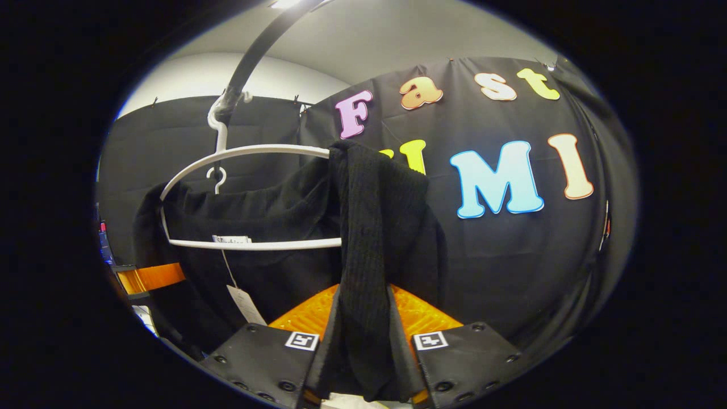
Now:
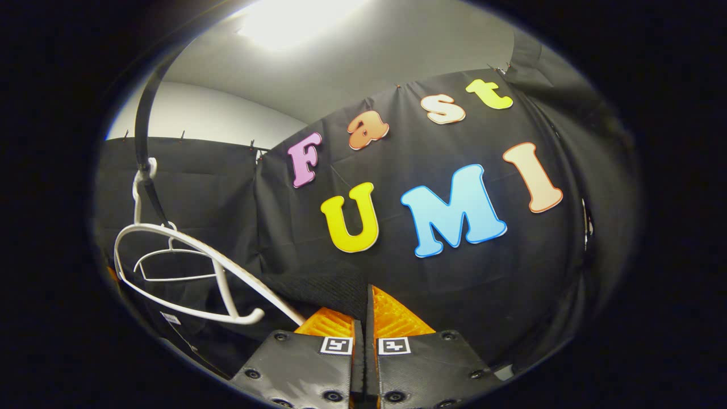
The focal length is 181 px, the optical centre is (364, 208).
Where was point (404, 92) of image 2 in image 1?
[457, 66]
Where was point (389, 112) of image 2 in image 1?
[443, 81]
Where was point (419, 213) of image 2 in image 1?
[466, 175]
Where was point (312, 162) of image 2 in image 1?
[362, 117]
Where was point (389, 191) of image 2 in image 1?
[439, 151]
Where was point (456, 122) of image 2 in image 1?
[508, 101]
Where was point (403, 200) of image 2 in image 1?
[452, 161]
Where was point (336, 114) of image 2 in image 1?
[387, 76]
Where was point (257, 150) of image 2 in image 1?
[301, 104]
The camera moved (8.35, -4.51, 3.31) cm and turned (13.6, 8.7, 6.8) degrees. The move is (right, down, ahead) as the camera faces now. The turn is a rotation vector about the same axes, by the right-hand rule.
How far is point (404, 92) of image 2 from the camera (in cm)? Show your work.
Same point in image 1: (457, 66)
Lens distortion: too large to triangulate
Estimated depth ≈ 77.7 cm
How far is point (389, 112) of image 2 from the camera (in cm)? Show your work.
Same point in image 1: (443, 81)
Lens distortion: too large to triangulate
Estimated depth ≈ 80.2 cm
